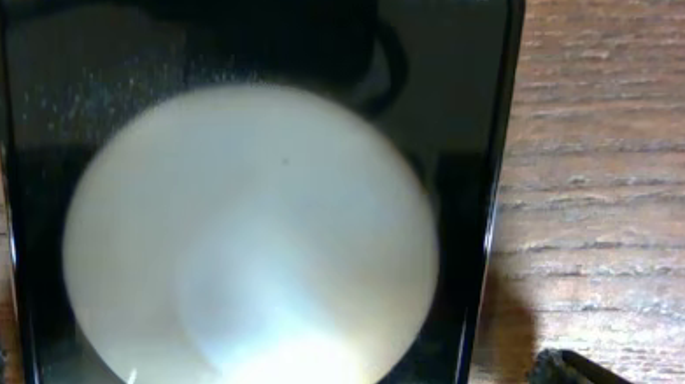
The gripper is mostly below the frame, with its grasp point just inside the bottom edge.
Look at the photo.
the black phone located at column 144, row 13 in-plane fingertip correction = left: 0.017 m, up: 0.058 m
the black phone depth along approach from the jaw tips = 0.007 m
